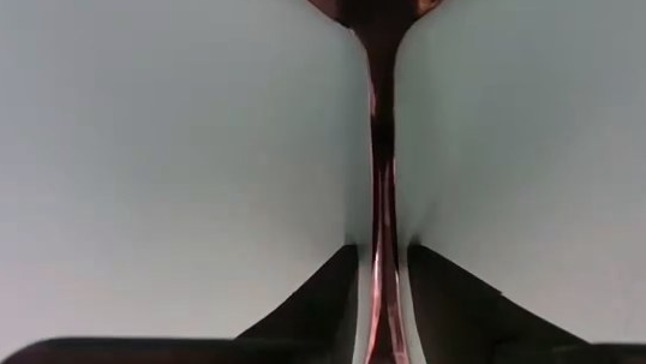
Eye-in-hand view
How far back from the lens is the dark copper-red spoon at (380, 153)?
9.8 centimetres.
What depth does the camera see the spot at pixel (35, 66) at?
9.9 centimetres.
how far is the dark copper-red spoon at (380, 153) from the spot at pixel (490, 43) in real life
3.5 centimetres.
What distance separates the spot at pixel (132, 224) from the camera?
12.1 centimetres.
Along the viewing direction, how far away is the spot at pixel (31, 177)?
11.7 centimetres.
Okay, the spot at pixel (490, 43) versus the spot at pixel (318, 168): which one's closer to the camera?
The spot at pixel (490, 43).
